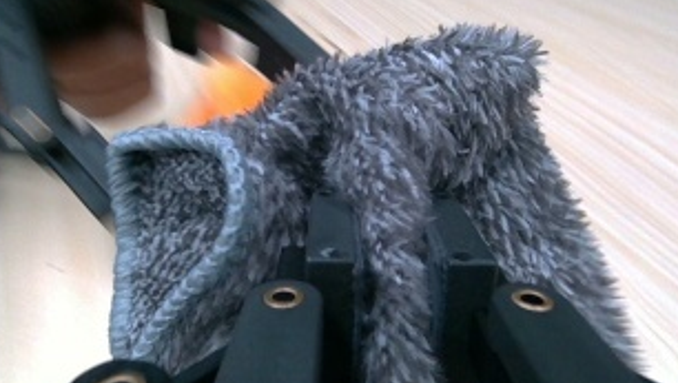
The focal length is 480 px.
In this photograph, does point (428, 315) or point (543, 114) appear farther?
point (543, 114)

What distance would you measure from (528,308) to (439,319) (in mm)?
14

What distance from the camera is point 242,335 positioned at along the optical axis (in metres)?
0.06

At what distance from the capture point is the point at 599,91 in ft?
1.12

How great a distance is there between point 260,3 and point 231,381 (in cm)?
11.7

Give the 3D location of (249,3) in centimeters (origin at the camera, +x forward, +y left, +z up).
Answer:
(14.2, 2.7, 5.6)

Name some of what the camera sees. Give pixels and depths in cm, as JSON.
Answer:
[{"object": "fluffy grey cloth", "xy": [395, 142], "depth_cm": 8.6}]

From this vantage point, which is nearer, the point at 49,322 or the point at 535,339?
the point at 535,339

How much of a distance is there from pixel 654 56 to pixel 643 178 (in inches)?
6.19

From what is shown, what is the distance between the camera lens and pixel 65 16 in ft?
0.54

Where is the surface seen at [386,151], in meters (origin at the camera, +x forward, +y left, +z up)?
(0.085, -0.008, 0.007)

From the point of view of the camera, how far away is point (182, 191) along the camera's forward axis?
91 millimetres

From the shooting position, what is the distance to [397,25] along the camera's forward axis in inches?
17.02

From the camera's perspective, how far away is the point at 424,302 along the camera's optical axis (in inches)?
3.09

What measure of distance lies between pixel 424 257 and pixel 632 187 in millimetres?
242

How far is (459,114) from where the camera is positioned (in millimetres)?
91

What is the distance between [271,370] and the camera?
56 millimetres

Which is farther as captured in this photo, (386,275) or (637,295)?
(637,295)
